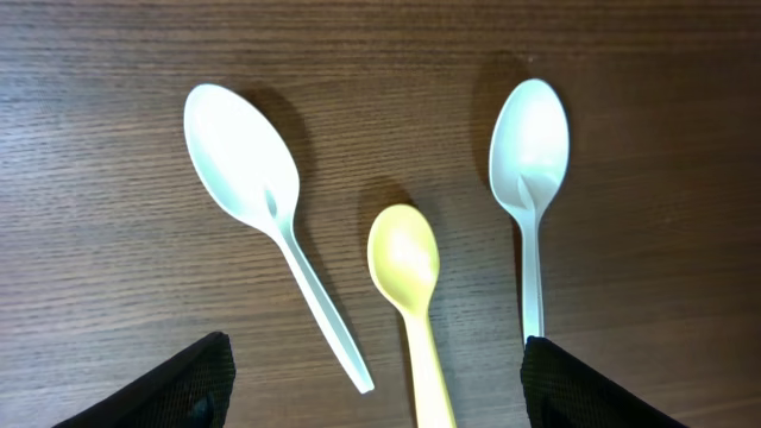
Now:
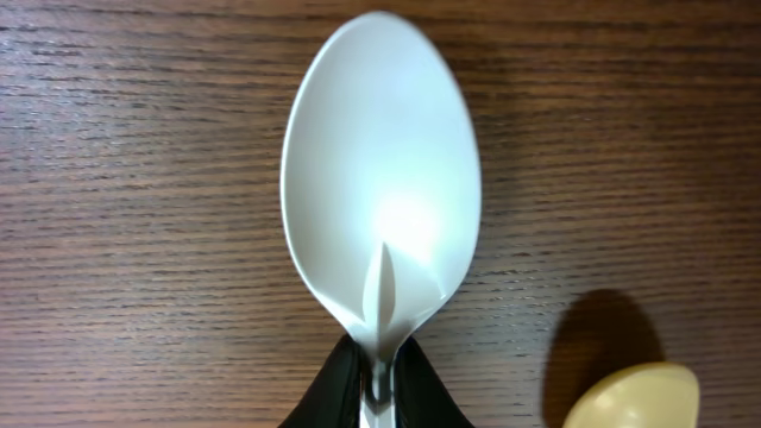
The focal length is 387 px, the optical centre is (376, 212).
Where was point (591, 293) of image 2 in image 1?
[372, 178]
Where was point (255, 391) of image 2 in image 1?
[192, 254]
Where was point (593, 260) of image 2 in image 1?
[368, 159]
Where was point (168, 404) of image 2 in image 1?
[138, 268]
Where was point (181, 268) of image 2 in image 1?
[144, 177]
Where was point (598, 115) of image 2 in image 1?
[353, 83]
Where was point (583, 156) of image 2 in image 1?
[350, 104]
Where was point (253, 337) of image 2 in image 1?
[189, 217]
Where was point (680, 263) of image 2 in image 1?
[414, 158]
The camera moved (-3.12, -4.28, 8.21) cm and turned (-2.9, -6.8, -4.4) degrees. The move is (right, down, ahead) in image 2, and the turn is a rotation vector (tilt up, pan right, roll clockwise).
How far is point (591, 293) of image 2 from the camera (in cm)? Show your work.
Same point in image 1: (372, 178)
Lens distortion: small
With the camera's turn undone = (372, 178) rotated by (2.9, 6.8, 4.4) degrees = (422, 159)
Parallax in x = 422 - 591 = -169 px
Pixels from centre = 422 - 376 = 46 px
Depth = (focal length · move right - pixels from centre · move ahead) / parallax = (387 · (-3.12) - 46 · 8.21) / (-169) = (-1207.44 - 377.66) / (-169) = -1585.1 / (-169) = 9.4 cm
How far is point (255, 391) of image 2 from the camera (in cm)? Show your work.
Same point in image 1: (192, 254)
Lens distortion: small
With the camera's turn undone = (192, 254) rotated by (2.9, 6.8, 4.4) degrees = (244, 221)
Parallax in y = 221 - 391 = -170 px
Pixels from centre = 221 - 212 = 9 px
Depth = (focal length · move down - pixels from centre · move ahead) / parallax = (387 · (-4.28) - 9 · 8.21) / (-170) = (-1656.36 - 73.89) / (-170) = -1730.25 / (-170) = 10.2 cm
